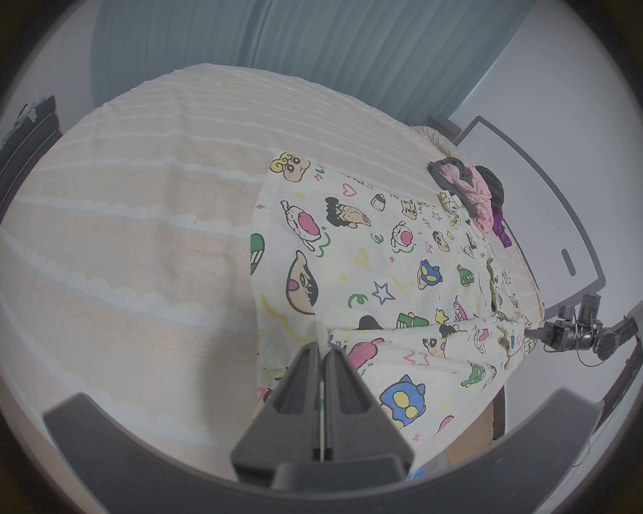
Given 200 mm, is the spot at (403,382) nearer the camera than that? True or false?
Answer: True.
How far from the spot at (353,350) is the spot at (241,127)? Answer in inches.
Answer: That's roughly 13.4 in.
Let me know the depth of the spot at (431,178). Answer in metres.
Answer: Looks like 0.455 m.
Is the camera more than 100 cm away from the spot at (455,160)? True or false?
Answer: False.
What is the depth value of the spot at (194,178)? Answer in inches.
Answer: Depth: 6.0 in.
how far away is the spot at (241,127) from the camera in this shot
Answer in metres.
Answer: It's 0.234 m away.
